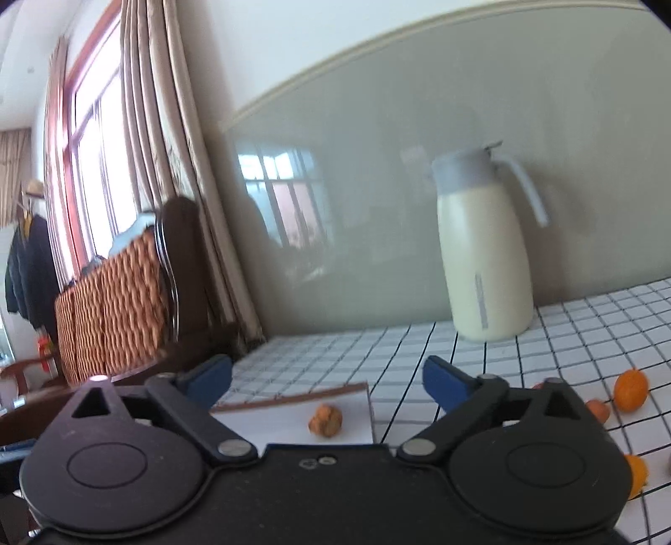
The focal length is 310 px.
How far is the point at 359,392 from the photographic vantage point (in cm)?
31.5

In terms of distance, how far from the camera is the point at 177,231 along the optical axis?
0.67 m

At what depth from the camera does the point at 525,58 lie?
1.182 feet

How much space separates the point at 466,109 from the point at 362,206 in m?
0.27

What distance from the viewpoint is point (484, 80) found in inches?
16.27

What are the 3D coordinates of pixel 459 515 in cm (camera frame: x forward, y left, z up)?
(3.7, -2.1, -3.8)

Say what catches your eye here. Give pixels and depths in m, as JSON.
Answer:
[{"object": "cream thermos jug", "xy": [482, 260], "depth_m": 0.379}, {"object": "checked tablecloth", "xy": [566, 335], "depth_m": 0.332}]

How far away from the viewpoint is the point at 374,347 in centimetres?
51.6

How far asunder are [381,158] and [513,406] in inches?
21.48

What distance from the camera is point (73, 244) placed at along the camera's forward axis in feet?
4.79

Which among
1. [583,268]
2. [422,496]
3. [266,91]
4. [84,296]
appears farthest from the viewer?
[84,296]

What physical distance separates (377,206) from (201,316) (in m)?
0.47

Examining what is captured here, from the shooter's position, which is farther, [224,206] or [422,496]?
[224,206]

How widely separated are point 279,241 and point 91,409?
0.65 m

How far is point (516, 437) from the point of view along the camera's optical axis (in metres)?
0.05

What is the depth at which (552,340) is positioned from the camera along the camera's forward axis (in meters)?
0.34

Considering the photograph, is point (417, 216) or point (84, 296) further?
point (84, 296)

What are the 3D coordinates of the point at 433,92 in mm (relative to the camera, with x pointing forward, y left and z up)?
(464, -189, 346)
